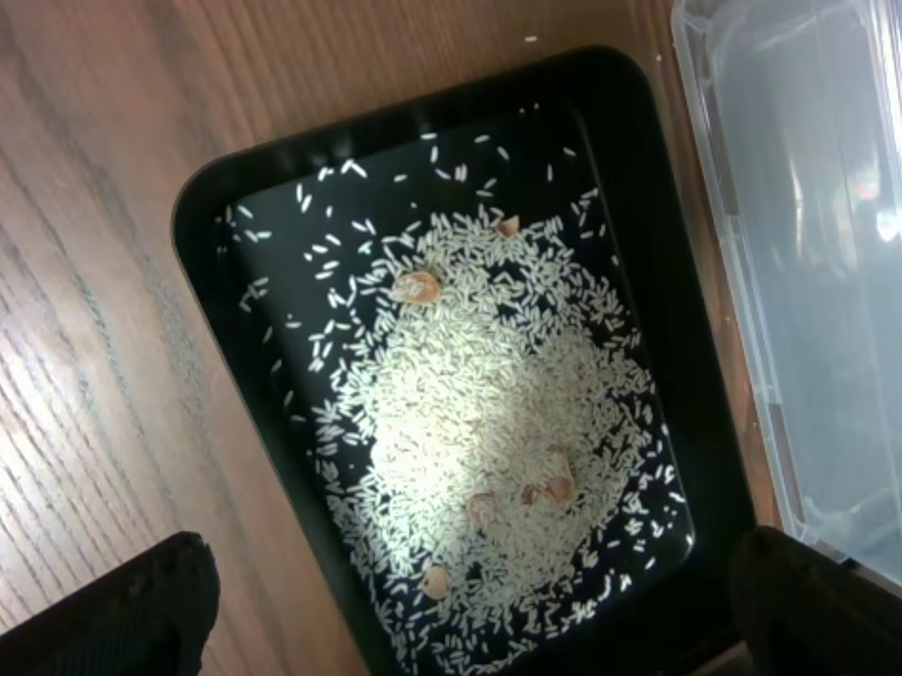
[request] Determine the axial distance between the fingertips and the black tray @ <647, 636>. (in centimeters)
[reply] Roughly 15.1 centimeters
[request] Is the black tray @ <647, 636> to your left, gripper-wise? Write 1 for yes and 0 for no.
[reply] 0
